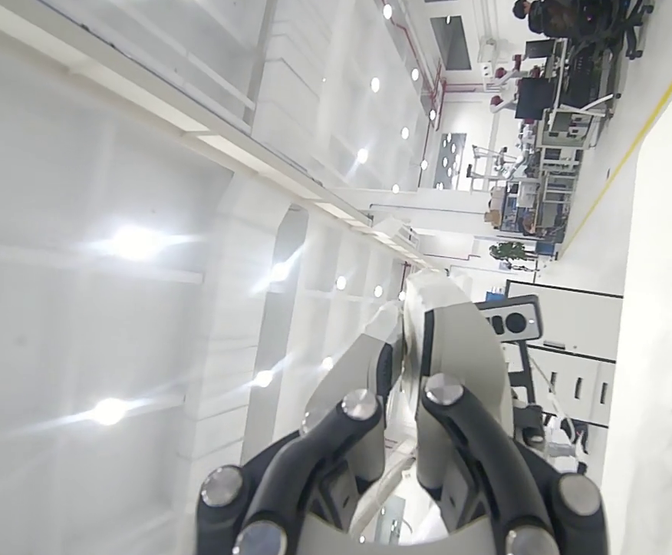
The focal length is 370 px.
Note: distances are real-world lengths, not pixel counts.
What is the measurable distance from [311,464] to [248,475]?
15mm

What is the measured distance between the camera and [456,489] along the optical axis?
3.05 inches

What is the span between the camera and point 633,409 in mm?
396

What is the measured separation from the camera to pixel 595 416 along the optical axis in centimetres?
154.1

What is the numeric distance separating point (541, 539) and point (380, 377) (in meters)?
0.054

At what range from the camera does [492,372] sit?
0.093 m

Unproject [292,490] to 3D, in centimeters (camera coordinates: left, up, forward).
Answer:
(0.8, -4.0, 6.7)

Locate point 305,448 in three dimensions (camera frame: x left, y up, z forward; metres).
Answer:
(0.006, -0.036, 0.076)

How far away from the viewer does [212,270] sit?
141.87 inches

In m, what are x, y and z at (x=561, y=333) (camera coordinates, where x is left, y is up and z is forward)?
(-1.086, -0.259, 1.646)

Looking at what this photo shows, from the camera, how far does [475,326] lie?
0.097 meters

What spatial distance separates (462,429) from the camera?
0.245 ft

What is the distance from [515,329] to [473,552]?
0.270 meters

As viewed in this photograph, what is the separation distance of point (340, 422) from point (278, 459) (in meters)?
0.015

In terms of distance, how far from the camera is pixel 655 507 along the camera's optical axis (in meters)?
0.297

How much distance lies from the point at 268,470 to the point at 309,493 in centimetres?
1.0

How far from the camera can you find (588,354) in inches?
62.22
